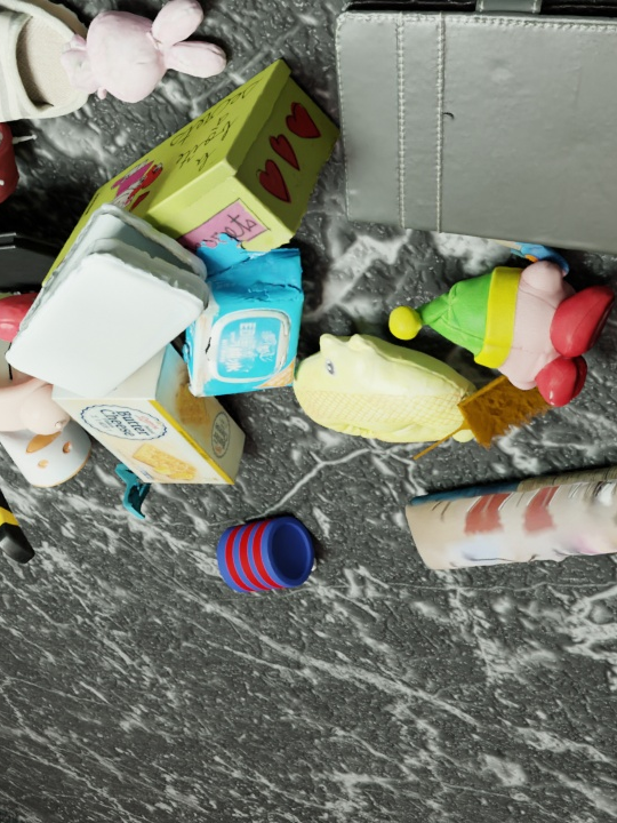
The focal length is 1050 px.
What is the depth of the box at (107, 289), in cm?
77.5
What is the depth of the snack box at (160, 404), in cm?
98.0
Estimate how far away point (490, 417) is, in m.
0.81
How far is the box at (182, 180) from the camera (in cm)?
76.9
